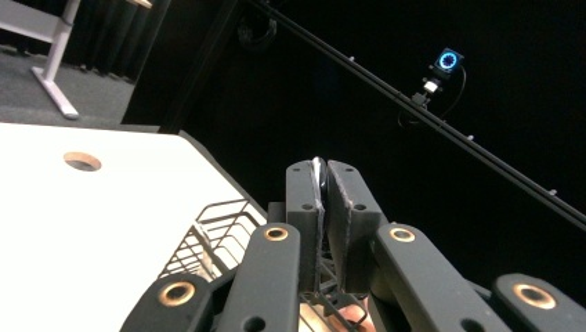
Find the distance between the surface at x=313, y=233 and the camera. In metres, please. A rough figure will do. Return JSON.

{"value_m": 0.08}

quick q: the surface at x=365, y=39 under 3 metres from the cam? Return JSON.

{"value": true}

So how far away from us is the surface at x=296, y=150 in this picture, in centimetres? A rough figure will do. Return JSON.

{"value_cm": 146}

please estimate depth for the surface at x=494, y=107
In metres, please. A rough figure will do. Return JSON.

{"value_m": 1.09}

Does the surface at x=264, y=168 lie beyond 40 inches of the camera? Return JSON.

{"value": true}

